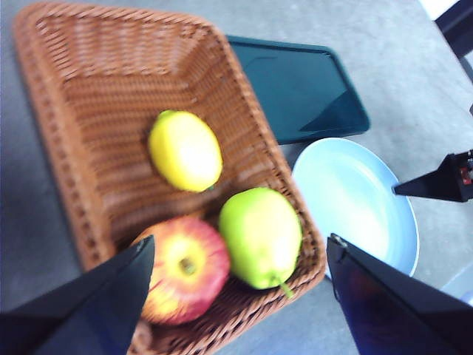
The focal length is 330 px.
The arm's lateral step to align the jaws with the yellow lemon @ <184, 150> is 2 inches left.
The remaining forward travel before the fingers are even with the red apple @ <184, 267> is 3 inches.
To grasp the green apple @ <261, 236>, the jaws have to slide right.
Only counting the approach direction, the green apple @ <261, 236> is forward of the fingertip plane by 5 inches.
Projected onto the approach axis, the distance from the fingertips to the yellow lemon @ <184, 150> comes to 6 inches.
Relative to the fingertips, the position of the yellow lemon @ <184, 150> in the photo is higher.
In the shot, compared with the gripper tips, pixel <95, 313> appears lower.
